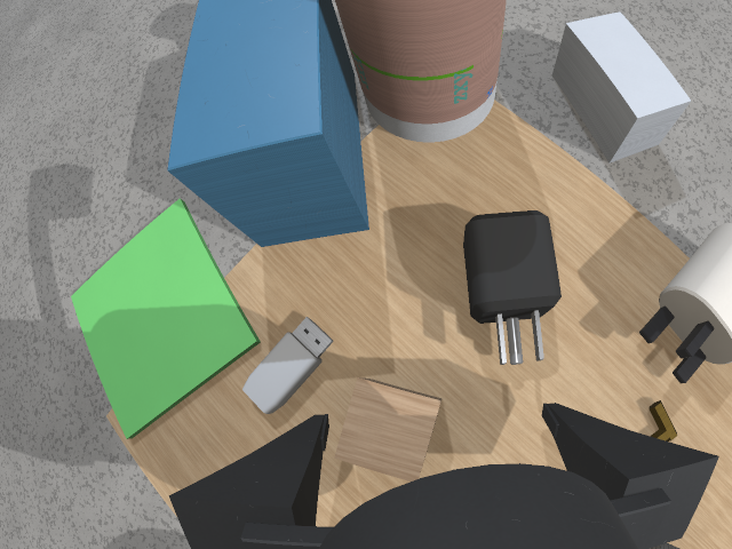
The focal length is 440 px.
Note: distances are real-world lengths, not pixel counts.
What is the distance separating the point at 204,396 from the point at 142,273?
0.066 metres

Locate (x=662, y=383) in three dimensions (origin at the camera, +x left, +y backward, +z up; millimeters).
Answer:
(-118, -145, -44)

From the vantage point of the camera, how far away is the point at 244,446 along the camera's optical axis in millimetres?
170

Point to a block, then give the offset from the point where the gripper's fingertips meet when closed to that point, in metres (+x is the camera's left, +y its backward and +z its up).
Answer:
[388, 429], offset (0.017, 0.008, -0.001)

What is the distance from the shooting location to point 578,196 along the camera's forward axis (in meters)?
0.171

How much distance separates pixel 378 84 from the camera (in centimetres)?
16.0

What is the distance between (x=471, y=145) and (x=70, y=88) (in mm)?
285

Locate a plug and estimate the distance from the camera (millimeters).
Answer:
[511,275], 136 millimeters

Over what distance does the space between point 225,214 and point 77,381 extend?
132 millimetres

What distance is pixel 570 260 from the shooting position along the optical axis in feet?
0.542

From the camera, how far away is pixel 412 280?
175 mm

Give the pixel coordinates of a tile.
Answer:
[160, 320]

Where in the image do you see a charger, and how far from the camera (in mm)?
(717, 299), 117 mm

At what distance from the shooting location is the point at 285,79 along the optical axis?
120 millimetres

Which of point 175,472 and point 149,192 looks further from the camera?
point 149,192

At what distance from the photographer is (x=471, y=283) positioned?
5.64 inches

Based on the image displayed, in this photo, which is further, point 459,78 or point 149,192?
point 149,192

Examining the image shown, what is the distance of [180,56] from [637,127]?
253 millimetres

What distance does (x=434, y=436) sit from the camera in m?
0.158

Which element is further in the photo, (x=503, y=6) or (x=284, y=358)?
(x=284, y=358)

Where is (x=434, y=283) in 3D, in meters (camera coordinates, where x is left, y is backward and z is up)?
(-0.027, -0.173, -0.003)
